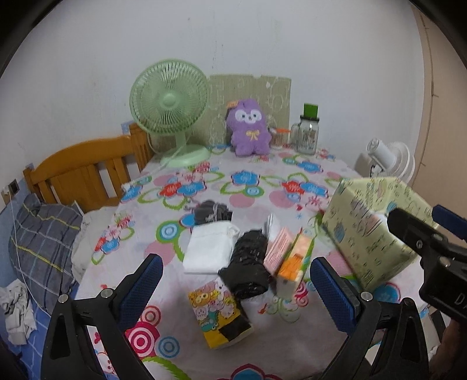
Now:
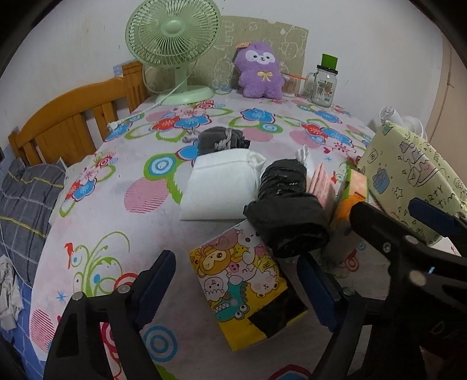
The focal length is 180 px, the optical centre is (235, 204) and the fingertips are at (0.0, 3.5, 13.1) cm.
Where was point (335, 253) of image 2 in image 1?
[283, 294]
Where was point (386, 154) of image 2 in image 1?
[341, 211]
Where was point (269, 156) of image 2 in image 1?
[247, 222]
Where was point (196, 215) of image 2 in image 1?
[193, 270]
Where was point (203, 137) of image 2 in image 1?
[197, 212]
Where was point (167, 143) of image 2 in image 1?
[172, 211]
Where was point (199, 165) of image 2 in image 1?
[195, 234]
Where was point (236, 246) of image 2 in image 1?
[213, 290]
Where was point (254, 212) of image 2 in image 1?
[223, 274]
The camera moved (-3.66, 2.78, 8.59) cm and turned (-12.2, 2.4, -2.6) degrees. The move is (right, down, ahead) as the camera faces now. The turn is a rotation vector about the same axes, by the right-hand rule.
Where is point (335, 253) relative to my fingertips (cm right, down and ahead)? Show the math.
In image 1: (283, 294)
Lens distortion: too large to triangulate
Estimated depth ≈ 12.9 cm
Right of the camera ≈ 8.3 cm
Down from the camera ≈ 4.1 cm
From the fingertips = (right, down, depth) - fingertips = (8.3, 4.1, 12.9) - (0.0, 3.5, 13.1) = (8.3, 0.6, -0.2) cm
Would closing now pinch that exact spot? no
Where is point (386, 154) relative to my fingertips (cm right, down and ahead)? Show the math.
In image 1: (341, 211)
Lens distortion: too large to triangulate
Estimated depth ≈ 16.1 cm
Right of the camera ≈ 19.0 cm
Down from the camera ≈ -6.2 cm
From the fingertips = (right, down, depth) - fingertips = (19.0, -6.2, 16.1) - (0.0, 3.5, 13.1) = (19.0, -9.7, 3.0) cm
Would closing now pinch that exact spot? no
